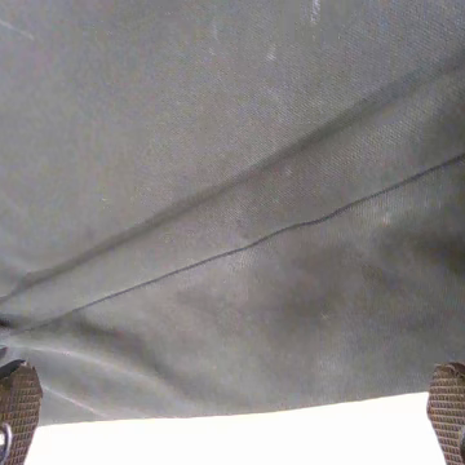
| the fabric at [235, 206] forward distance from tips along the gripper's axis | 106mm |
